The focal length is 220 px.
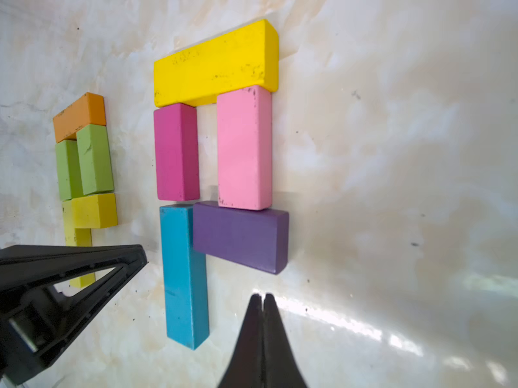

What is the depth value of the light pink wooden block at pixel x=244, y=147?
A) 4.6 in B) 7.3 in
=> A
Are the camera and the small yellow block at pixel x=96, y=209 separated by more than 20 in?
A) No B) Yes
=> A
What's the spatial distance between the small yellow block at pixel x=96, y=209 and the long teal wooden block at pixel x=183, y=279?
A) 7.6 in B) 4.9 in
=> B
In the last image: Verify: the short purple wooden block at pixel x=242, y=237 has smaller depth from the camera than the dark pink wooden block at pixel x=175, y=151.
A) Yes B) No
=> A
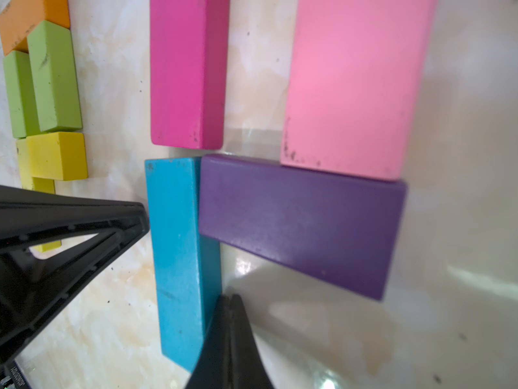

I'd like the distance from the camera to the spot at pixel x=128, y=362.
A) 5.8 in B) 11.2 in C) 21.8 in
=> A
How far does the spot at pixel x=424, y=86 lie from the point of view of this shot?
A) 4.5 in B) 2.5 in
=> B
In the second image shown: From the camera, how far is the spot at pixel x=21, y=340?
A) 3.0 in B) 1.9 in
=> A
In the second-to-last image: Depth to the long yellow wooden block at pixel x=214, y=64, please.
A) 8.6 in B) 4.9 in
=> B
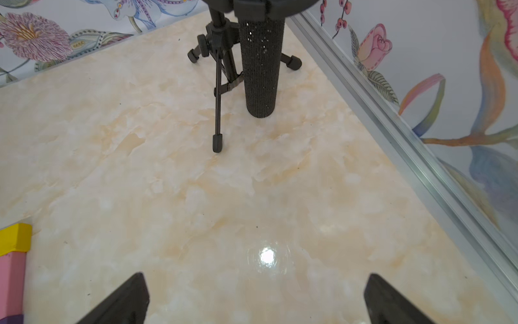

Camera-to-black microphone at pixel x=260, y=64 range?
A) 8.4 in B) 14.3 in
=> A
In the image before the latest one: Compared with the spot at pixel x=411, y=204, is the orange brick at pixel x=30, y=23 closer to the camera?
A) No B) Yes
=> A
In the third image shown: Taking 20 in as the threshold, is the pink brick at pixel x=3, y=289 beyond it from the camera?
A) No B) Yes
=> A
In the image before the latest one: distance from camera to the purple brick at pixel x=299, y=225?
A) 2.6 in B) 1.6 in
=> A
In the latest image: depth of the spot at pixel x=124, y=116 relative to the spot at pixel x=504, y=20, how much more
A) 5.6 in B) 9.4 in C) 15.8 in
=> A
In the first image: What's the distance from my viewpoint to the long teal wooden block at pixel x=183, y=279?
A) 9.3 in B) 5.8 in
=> B
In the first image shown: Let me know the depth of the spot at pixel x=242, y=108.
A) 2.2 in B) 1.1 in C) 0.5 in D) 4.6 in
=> D
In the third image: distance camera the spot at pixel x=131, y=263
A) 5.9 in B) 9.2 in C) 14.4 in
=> B
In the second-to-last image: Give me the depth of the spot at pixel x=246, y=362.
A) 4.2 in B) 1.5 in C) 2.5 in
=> C
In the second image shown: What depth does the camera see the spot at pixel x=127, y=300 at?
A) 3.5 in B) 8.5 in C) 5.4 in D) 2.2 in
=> C
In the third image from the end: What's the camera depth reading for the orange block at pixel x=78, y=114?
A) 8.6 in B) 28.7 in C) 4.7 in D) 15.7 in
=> A
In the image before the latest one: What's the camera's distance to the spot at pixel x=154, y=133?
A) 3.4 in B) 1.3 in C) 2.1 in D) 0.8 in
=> A
